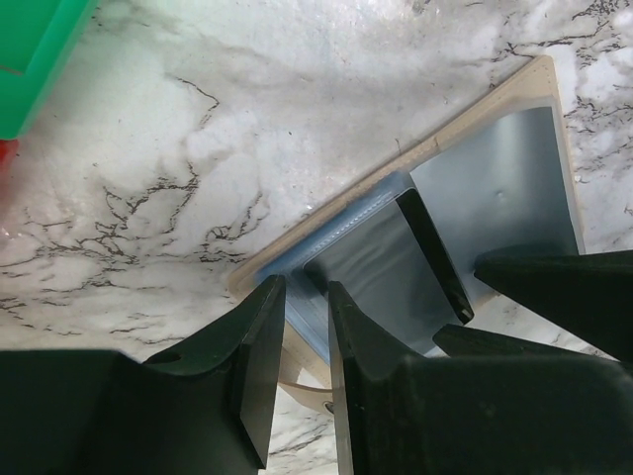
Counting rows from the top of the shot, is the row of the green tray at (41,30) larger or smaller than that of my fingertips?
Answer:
smaller
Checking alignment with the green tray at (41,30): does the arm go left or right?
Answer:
left
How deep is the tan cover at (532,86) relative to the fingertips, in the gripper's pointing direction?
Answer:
7.3 centimetres
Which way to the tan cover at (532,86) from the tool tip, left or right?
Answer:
right
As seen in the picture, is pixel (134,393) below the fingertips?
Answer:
yes
